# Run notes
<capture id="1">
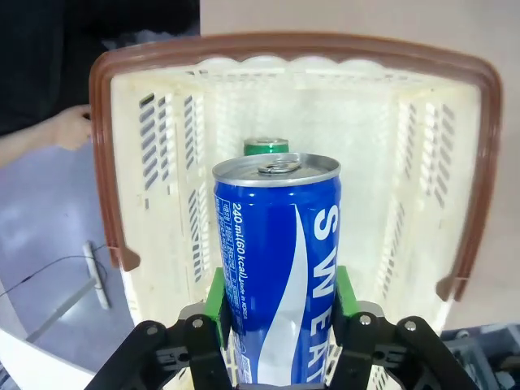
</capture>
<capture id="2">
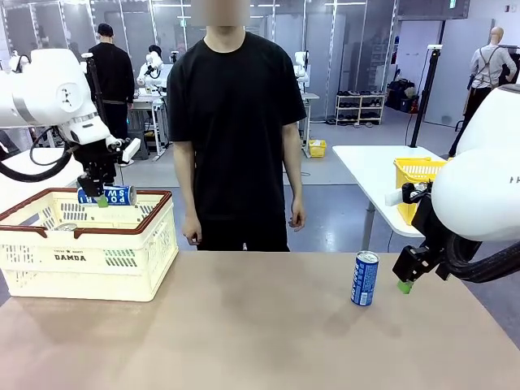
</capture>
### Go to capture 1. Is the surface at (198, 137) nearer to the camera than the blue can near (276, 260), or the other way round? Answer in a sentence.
Comparing the blue can near (276, 260) and the surface at (198, 137), the smaller distance from the camera belongs to the blue can near (276, 260).

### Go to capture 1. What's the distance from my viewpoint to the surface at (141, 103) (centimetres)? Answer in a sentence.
The distance between the lens and the surface at (141, 103) is 20.8 cm.

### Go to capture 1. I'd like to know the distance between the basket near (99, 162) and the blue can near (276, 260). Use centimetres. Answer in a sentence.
The segment joining the basket near (99, 162) and the blue can near (276, 260) has a length of 14.3 cm.

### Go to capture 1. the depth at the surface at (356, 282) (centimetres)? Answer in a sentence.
Judging by eye, the surface at (356, 282) is 38.7 cm from the camera.

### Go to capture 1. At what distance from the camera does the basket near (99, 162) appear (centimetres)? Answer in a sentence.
The image puts the basket near (99, 162) at a depth of 17.6 cm.

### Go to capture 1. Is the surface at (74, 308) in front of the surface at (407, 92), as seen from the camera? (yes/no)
no

